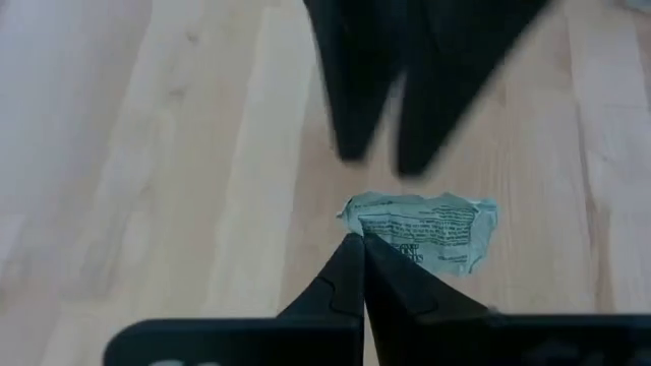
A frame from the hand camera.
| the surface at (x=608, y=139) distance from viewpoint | 21.8 cm. |
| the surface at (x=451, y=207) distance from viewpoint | 11.0 cm. |
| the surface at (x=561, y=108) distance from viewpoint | 22.7 cm. |
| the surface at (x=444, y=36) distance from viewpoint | 7.7 cm. |
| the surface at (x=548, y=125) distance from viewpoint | 22.4 cm. |
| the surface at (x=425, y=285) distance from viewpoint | 6.9 cm. |
